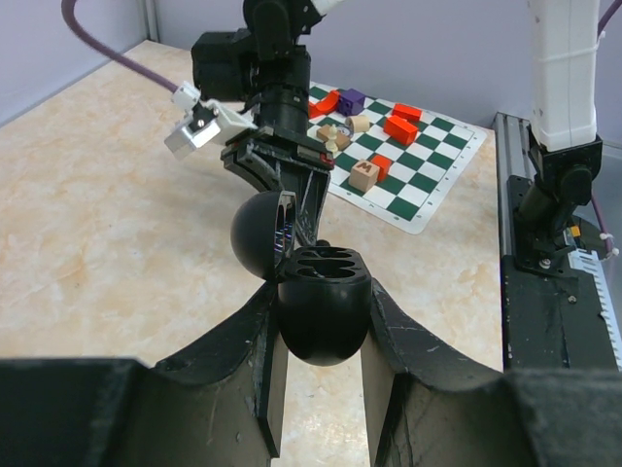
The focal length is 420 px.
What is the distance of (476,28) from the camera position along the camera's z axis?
28.13 inches

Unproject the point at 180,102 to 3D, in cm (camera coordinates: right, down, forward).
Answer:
(-11.4, -11.4, 36.9)

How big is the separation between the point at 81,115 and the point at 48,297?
1.116ft

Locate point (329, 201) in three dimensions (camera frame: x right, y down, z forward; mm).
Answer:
(26, -42, 567)

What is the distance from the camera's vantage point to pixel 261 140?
0.404 m

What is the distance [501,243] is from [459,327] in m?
0.164

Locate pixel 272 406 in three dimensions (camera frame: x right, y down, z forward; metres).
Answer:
(-0.009, 0.039, 0.094)

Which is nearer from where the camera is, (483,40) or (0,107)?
(0,107)

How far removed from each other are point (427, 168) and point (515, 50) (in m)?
0.294

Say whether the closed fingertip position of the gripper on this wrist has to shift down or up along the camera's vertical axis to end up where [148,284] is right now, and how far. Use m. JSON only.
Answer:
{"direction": "down", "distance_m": 0.034}

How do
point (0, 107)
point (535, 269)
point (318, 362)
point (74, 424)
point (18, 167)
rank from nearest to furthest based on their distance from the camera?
1. point (74, 424)
2. point (318, 362)
3. point (535, 269)
4. point (18, 167)
5. point (0, 107)

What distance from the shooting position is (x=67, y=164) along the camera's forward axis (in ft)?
1.835

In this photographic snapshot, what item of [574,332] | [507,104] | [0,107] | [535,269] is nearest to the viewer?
[574,332]

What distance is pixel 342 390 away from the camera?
1.266ft

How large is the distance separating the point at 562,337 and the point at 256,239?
1.523 ft

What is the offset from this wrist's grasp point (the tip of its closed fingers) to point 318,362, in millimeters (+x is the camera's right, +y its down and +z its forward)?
(-2, 13, -42)

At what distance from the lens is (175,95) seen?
36.6cm

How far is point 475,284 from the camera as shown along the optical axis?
0.495 m

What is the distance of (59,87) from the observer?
70.8cm

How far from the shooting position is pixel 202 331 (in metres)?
0.413

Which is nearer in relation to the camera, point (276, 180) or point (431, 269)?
point (276, 180)

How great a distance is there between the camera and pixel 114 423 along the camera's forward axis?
0.110 feet

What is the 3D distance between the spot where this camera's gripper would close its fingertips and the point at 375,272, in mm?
348

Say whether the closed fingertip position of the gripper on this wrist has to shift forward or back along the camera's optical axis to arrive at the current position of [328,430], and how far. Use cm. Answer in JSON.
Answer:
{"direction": "forward", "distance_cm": 21.1}

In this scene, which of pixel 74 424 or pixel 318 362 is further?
pixel 318 362

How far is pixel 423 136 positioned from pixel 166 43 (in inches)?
23.30

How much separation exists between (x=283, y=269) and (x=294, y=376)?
1.011 ft
